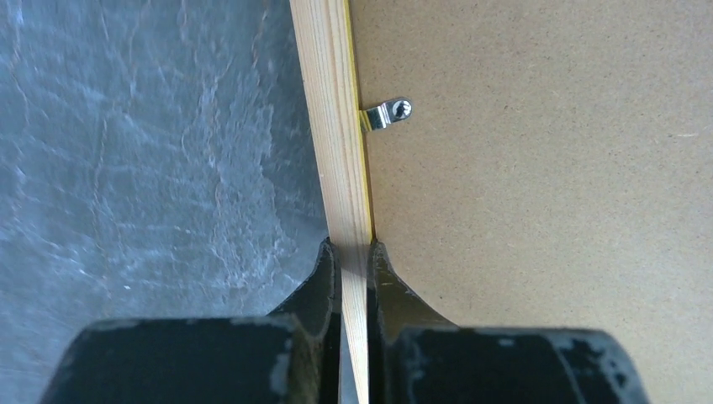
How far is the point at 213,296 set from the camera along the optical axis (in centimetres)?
18.9

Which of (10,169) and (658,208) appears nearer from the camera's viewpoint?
(658,208)

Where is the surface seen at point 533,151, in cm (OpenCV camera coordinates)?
(6.0, -1.8, 12.8)

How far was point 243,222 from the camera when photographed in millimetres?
163

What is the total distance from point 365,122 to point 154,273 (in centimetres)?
13.6

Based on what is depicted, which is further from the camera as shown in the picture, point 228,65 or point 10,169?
point 10,169

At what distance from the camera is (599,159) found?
126 mm

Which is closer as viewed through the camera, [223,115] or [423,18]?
[423,18]

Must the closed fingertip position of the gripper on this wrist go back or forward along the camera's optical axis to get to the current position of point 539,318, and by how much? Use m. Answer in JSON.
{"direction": "forward", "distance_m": 0.019}

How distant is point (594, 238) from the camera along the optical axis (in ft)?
0.47

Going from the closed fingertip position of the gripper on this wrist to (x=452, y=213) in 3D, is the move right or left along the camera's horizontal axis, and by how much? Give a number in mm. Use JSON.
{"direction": "right", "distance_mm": 38}

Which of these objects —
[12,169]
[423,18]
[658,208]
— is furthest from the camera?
[12,169]

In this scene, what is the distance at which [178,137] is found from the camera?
144 mm

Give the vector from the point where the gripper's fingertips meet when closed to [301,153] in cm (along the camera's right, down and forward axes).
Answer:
(-2.2, -3.8, -0.6)

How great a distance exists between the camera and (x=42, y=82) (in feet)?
0.45

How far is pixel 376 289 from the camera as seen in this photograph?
9.3 cm

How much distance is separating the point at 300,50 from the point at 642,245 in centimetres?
14.7

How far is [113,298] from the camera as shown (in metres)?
0.20

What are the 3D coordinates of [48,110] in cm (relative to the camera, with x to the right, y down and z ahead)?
(-12.4, -3.7, 14.2)

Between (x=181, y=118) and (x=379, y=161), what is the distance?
7.8 cm

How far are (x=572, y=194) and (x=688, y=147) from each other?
0.04 metres

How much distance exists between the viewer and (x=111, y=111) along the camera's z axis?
14.0cm

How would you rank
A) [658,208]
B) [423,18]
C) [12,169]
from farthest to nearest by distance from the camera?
[12,169]
[658,208]
[423,18]

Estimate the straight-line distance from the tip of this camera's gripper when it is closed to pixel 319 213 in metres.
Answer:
0.02

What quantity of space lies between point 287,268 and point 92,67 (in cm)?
11.1

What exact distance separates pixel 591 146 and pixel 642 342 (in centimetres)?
10.9

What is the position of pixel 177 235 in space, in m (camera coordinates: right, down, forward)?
(-0.086, 0.015, 0.169)
